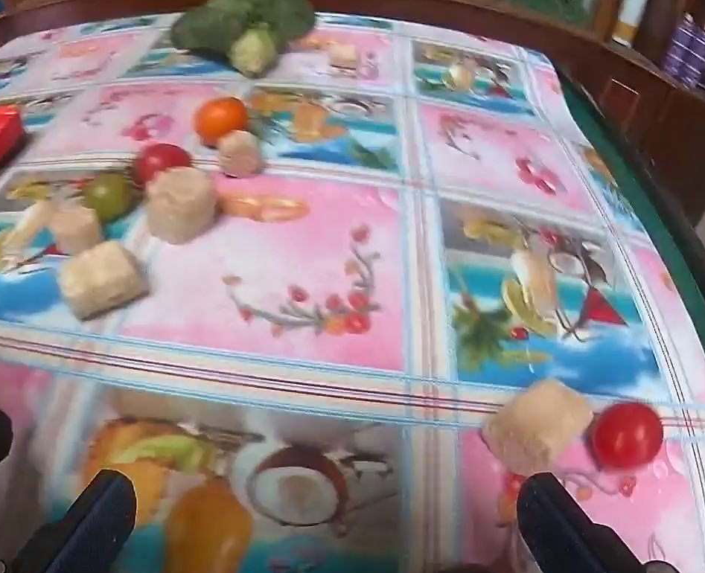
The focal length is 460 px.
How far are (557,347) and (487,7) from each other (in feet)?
3.85

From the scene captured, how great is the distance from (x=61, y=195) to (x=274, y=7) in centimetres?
26.9

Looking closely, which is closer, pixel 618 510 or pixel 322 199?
pixel 618 510

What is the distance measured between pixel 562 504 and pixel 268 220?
19.2 cm

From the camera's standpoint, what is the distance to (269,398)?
165 mm

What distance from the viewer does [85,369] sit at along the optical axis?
0.528 ft

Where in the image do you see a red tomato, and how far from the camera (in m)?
[628, 434], 0.149 m

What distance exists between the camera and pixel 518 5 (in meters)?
1.06

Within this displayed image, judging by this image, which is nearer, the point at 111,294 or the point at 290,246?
the point at 111,294

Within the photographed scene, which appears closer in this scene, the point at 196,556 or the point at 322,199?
the point at 196,556

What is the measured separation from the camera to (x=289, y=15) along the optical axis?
14.87 inches

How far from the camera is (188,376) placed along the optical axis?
166 millimetres

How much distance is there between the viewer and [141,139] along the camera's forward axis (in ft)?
0.94

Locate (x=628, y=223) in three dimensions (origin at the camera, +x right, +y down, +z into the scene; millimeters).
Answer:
(205, -52, 295)

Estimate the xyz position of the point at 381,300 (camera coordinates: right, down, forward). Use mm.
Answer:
(13, 6, 206)

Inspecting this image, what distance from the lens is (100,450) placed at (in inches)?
5.47

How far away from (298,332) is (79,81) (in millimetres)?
386

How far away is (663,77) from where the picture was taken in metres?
0.99
